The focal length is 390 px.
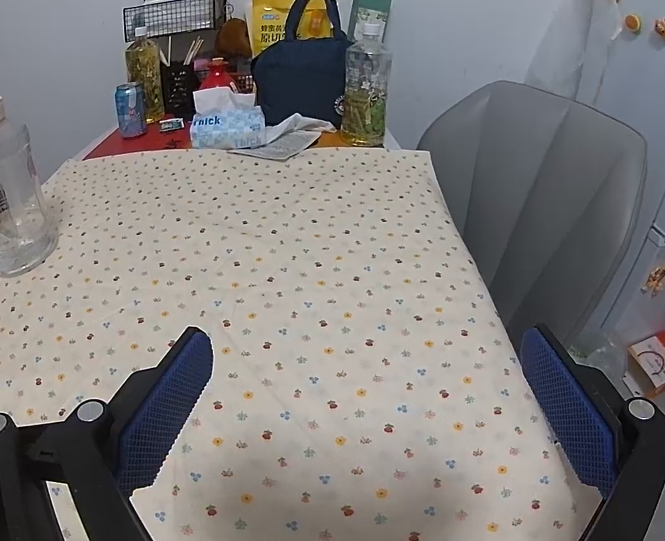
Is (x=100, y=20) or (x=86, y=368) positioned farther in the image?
(x=100, y=20)

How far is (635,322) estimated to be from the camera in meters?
0.996

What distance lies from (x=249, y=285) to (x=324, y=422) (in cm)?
17.0

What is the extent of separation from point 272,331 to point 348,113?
491mm

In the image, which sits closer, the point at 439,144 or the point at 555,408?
the point at 555,408

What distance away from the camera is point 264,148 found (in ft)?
2.206

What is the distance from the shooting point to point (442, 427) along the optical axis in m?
0.271

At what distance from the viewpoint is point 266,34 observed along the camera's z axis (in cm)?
77.8

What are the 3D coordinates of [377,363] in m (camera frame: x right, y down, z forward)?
(0.037, 0.079, 0.321)

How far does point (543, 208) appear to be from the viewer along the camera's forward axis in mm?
623

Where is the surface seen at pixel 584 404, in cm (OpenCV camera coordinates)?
(5.5, 3.2, 7.0)

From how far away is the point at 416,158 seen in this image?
0.655 metres

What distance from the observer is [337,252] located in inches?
17.35

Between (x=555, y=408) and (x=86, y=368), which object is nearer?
(x=555, y=408)

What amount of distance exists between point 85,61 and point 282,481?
120.5 cm

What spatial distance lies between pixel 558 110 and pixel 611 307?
742mm

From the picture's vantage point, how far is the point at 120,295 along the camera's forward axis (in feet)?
1.199

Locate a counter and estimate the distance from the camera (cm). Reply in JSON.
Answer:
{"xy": [264, 259], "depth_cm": 42.6}
